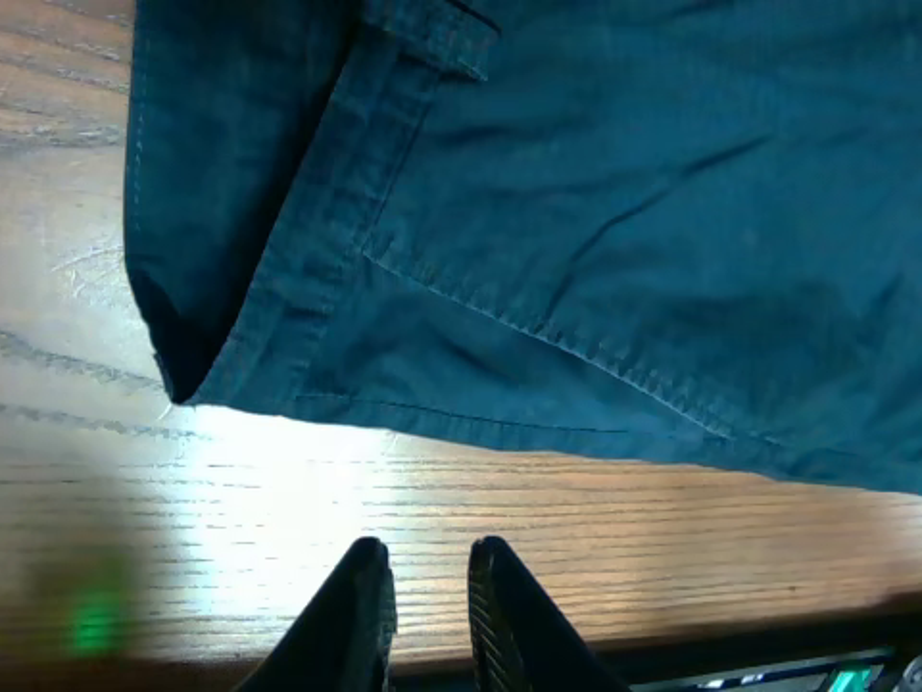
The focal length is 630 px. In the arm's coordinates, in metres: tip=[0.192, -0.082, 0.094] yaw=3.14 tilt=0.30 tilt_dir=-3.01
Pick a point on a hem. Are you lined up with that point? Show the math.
Hem: at (561, 433)
Going straight down, the gripper lands at: (334, 343)
Gap right in the image ≈ 0.077 m
Gap up in the image ≈ -0.046 m
Image right, in the arm's axes = (cos(yaw), sin(yaw)) = (cos(3.14), sin(3.14)) = (-1.000, 0.002)
Image up, in the arm's axes = (-sin(yaw), cos(yaw)) = (-0.002, -1.000)
Move = gap right × image right + gap up × image up = 0.077 × (-1.000, 0.002) + (-0.046) × (-0.002, -1.000) = (-0.077, 0.046) m
Target = tip + move = (0.192, -0.082) + (-0.077, 0.046) = (0.115, -0.036) m
Length of the move = √((-0.077)² + 0.046²) = 0.090 m
Lined up (within 0.02 m)? 0.090 ≥ 0.02, so no
